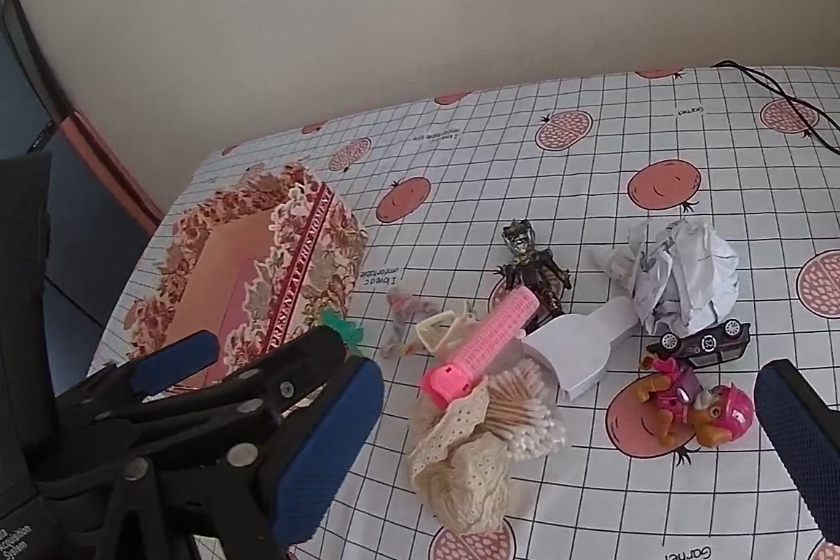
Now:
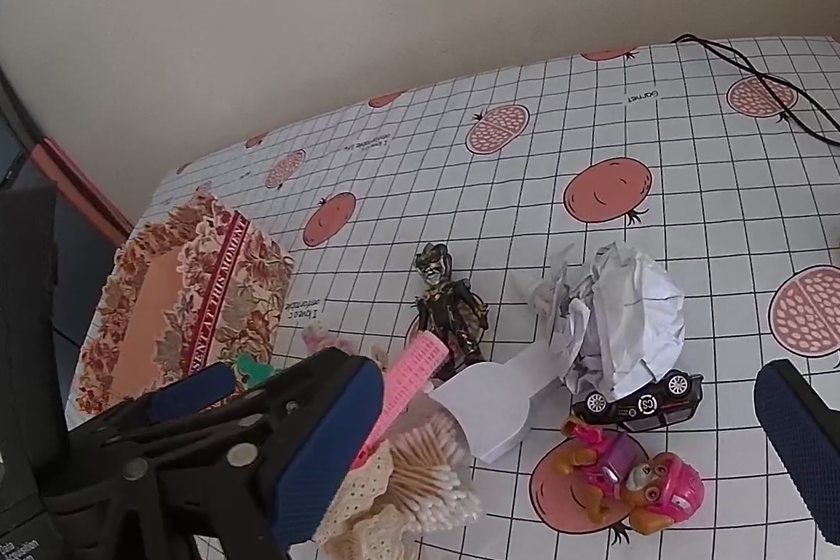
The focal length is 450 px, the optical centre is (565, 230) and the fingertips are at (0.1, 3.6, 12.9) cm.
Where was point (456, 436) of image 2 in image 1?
[542, 377]
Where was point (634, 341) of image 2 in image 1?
[706, 284]
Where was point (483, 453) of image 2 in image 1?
[570, 387]
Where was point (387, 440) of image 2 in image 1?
[486, 376]
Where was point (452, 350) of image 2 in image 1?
[540, 305]
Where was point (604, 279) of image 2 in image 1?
[678, 243]
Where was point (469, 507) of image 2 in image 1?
[556, 434]
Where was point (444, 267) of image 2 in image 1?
[530, 239]
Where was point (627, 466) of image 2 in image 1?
[694, 391]
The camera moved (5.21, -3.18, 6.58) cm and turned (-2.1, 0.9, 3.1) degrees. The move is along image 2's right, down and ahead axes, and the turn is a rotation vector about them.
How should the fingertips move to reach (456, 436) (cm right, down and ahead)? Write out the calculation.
Match in image 1: (542, 377)
Lens distortion: too large to triangulate
Depth by eye ~ 25.5 cm
Right of the camera ~ -6.9 cm
Down from the camera ~ 12.9 cm
Offset = (right, down, depth) - fingertips = (-6.9, 12.9, 25.5) - (0.1, 3.6, 12.9) = (-7.0, 9.3, 12.6) cm
Between the fingers? no
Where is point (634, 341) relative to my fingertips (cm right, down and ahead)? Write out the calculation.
Match in image 1: (706, 284)
Lens distortion: small
Corrected for the turn = (706, 284) rotated by (2.1, -0.9, -3.1) degrees = (700, 260)
Shift in y = 260 - 341 = -81 px
Pixels from centre = 260 - 230 = 30 px
Depth = (focal length * move down - pixels from centre * move ahead) / shift = (450 * (-3.18) - 30 * 6.58) / (-81) = (-1431 - 197.4) / (-81) = -1628.4 / (-81) = 20.1 cm
Right of the camera ~ 3.2 cm
Down from the camera ~ 5.1 cm
Offset = (right, down, depth) - fingertips = (3.2, 5.1, 20.1) - (0.1, 3.6, 12.9) = (3.1, 1.5, 7.2) cm
Between the fingers? no
